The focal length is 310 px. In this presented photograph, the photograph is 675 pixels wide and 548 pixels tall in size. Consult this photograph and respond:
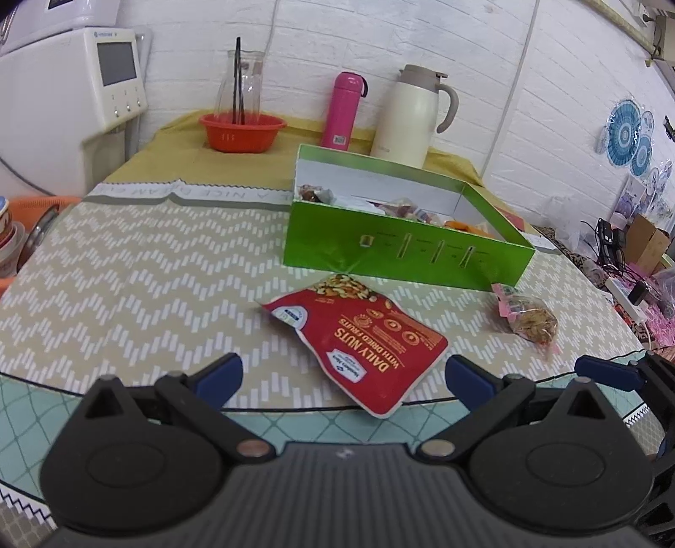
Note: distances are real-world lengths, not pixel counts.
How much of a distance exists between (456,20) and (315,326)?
83.1 cm

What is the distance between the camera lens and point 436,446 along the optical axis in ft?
0.197

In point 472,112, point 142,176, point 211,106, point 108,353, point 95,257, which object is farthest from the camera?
point 472,112

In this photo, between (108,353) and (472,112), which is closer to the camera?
(108,353)

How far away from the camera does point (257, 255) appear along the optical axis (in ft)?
0.991

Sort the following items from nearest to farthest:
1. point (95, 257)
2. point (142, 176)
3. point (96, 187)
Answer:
point (95, 257), point (96, 187), point (142, 176)

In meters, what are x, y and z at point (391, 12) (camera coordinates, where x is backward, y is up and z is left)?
(-0.536, 0.637, -0.102)

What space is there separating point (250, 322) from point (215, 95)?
24.94 inches

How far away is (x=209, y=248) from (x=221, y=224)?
5.0 cm

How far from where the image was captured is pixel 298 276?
0.290 meters

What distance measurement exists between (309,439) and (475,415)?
130mm

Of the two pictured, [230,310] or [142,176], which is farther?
[142,176]

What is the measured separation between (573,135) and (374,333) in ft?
3.638

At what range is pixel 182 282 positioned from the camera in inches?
9.68

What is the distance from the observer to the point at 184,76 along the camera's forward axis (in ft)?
1.777

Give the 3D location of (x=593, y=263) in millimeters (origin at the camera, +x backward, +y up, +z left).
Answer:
(-777, 53, -783)

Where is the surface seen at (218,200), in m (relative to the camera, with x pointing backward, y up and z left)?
(-0.375, 0.103, 0.168)

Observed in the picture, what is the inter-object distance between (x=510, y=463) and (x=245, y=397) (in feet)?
0.553

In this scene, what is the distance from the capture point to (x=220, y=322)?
22.4 centimetres

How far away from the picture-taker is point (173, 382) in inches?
3.34

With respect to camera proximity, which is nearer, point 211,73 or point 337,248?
point 337,248

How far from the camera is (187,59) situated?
0.516 metres

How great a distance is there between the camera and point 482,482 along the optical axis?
0.153 feet
